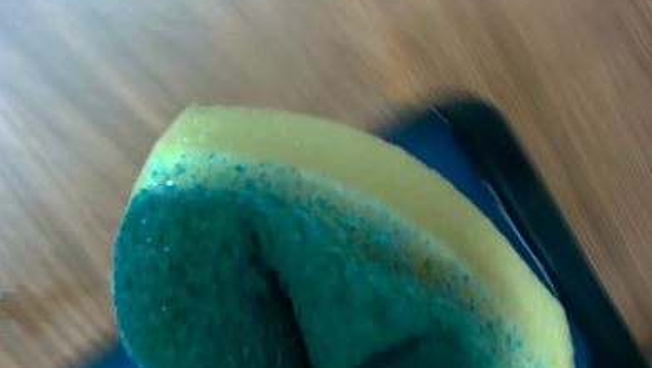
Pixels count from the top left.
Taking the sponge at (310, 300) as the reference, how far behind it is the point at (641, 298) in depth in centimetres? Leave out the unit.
20.5
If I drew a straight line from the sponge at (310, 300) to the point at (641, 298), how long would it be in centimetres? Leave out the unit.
26.3
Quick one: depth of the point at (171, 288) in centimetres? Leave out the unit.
6.8
